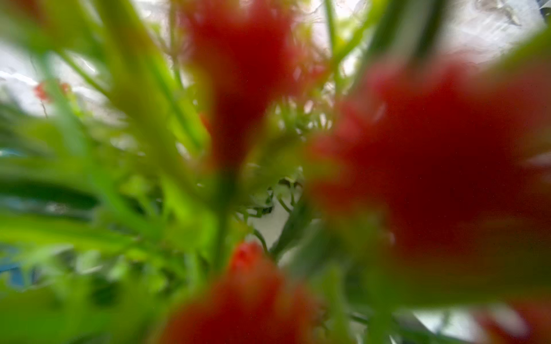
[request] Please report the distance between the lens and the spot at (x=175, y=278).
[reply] Roughly 10.8 cm
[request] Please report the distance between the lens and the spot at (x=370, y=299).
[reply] Roughly 7.8 cm
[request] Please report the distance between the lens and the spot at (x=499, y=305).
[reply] Roughly 6.2 cm
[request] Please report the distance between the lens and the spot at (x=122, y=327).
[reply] Roughly 7.8 cm
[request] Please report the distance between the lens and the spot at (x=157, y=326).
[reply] Roughly 6.6 cm
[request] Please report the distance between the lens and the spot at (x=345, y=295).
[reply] Roughly 8.6 cm
